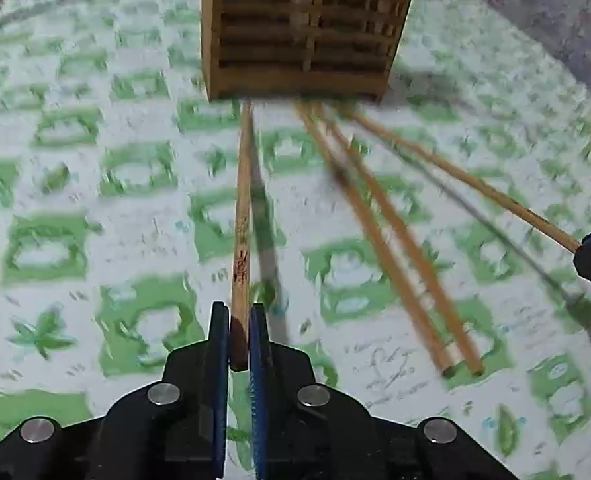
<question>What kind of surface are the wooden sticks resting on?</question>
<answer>A green and white patterned cloth</answer>
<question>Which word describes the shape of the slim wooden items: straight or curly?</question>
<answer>Straight</answer>
<question>Which lies at the greater depth: the wooden holder located at <306, 14> or the point at <494, 123>?</question>
<answer>The point at <494, 123></answer>
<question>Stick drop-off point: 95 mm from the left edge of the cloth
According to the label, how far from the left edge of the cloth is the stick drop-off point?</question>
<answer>95 mm</answer>
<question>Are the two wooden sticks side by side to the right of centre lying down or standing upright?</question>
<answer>Lying down</answer>
<question>The point at <419, 8> vs the point at <513, 160>: is the first one farther from the camera? Yes or no?</question>
<answer>Yes</answer>
